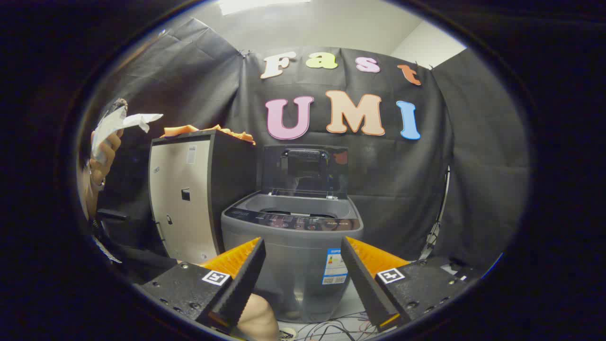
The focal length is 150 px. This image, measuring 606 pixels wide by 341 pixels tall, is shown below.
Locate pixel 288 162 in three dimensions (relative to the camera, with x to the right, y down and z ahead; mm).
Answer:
(-73, -67, 629)

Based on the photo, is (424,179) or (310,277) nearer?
(310,277)

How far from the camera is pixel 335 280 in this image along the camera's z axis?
30.7 cm

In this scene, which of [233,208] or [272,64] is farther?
[272,64]

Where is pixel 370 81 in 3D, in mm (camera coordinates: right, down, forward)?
(422, -723, 769)

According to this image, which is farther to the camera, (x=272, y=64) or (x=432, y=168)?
(x=272, y=64)

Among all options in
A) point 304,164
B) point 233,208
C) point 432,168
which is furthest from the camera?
point 432,168

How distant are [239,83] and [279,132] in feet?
2.015

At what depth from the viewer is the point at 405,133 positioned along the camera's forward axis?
0.760 meters

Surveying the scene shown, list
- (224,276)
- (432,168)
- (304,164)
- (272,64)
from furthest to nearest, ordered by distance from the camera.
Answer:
(272,64)
(432,168)
(304,164)
(224,276)

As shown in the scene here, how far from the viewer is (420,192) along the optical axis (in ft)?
2.495

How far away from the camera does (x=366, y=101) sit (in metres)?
0.776

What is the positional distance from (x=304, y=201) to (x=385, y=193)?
519 millimetres

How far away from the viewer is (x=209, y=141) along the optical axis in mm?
337

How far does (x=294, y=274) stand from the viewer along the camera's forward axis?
1.013ft

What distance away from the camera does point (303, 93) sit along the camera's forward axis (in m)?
0.843

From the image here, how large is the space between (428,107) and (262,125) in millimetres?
1152

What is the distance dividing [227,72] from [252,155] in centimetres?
85.6

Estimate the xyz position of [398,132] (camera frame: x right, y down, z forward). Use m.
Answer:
(0.544, -0.302, 0.767)

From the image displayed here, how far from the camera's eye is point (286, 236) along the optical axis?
0.309m

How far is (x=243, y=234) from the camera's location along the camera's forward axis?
12.86 inches

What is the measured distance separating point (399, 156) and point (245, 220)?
0.850 metres

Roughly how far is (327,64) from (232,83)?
70.2 cm
